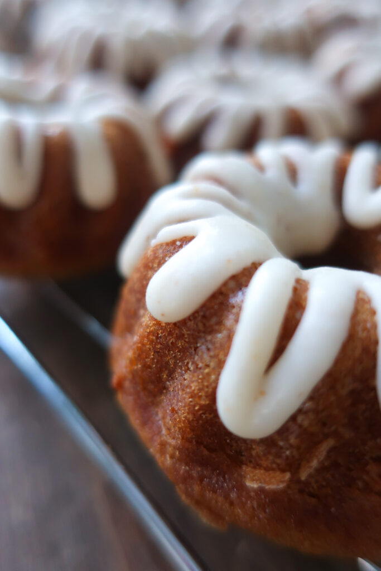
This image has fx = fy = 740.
Behind the spot at pixel <332, 427>, at a greater camera distance, sits the mini bundt cake at <242, 102>, by 112 mm.
From the lens, the spot at pixel <206, 251> is about 209 mm away.
In the real scene, the spot at pixel <332, 427> and the spot at pixel <215, 237> are separated by 62 mm, point to point.
In this image, the depth of the spot at pixel <77, 233> is roughly 281 mm.
The range from the camera to the spot at pixel <215, 237> is 211 mm.
